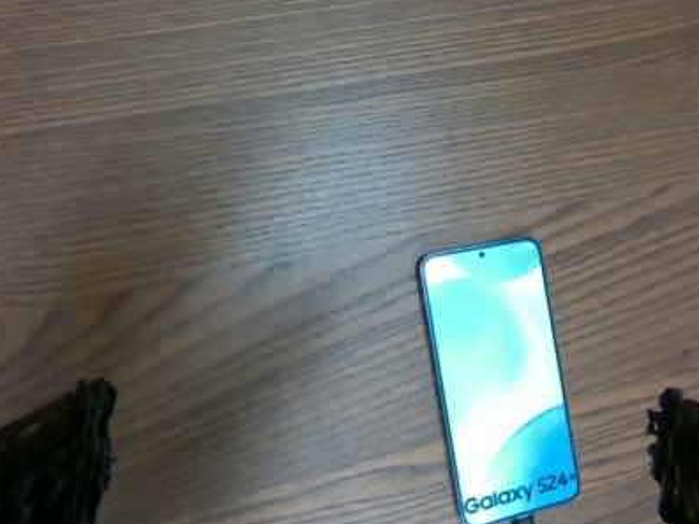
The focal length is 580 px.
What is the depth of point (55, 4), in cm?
28.9
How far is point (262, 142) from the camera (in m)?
0.309
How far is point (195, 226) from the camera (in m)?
0.299
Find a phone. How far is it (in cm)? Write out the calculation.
Position in the image: (511, 438)
Edges: (440, 392), (560, 372)
Size in pixels = sqrt((560 - 440)^2 + (392 - 372)^2) = 122 px
True size ≈ 7.2 cm
Depth = focal length * true size / size in pixels = 580 * 7.2 / 122 = 34.2 cm
